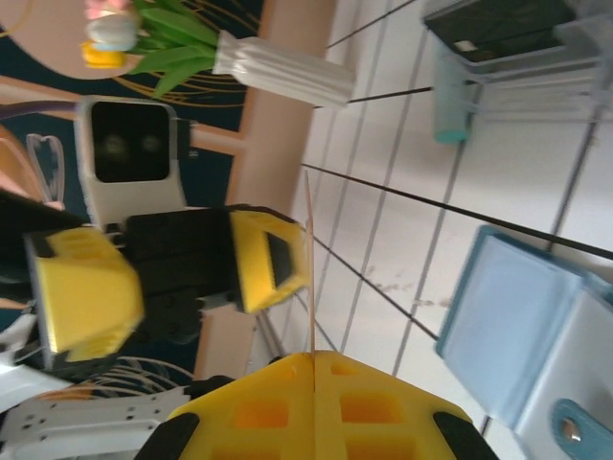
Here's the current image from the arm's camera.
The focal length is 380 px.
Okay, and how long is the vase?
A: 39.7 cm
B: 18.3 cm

B

